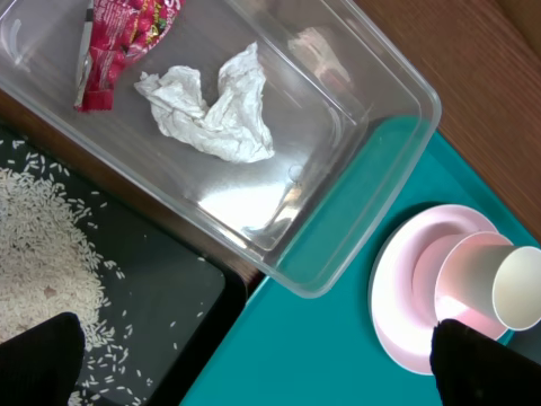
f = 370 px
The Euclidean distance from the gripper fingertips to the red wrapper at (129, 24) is twenty-seven centimetres.
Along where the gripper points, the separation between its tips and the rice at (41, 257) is seventeen centimetres.
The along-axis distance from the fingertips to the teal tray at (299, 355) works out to nineteen centimetres.
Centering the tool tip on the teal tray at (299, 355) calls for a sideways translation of four centimetres to the right.
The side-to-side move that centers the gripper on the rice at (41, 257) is eighteen centimetres to the left.
